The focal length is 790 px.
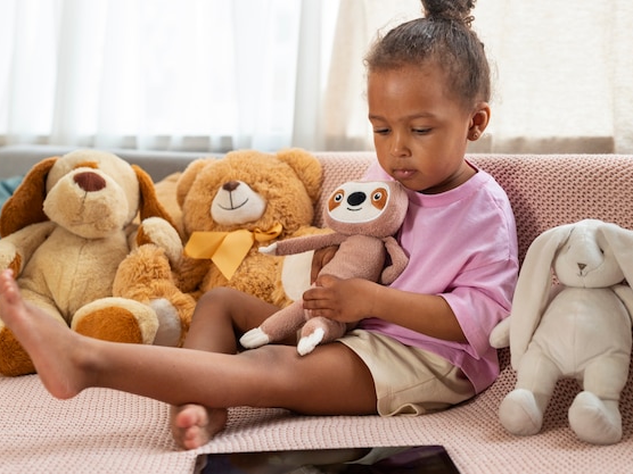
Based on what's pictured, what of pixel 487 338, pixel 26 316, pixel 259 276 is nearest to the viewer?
pixel 26 316

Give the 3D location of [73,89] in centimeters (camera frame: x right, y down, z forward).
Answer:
(-71, -43, 229)

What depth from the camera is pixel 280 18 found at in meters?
2.08

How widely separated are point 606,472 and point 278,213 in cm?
75

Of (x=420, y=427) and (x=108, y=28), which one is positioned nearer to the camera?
(x=420, y=427)

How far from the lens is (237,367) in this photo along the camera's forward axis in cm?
106

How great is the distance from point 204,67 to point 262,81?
19 centimetres

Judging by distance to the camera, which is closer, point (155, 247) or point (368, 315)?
point (368, 315)

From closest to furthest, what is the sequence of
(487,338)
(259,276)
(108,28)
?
(487,338)
(259,276)
(108,28)

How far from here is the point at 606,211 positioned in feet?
3.88

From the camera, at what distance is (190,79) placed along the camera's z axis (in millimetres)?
2190

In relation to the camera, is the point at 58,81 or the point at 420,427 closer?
the point at 420,427

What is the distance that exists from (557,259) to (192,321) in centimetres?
56

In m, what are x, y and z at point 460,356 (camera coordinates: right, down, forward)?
(0.21, 0.18, 1.16)

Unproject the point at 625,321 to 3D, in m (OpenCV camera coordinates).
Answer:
(0.40, 0.11, 1.02)

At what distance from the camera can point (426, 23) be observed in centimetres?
118

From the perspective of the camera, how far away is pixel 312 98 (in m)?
2.02

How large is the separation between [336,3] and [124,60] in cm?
65

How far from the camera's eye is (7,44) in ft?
8.01

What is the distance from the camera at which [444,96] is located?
1138mm

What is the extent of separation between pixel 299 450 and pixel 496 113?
1102 mm

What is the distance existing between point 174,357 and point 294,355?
0.58ft

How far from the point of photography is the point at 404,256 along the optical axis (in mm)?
1197
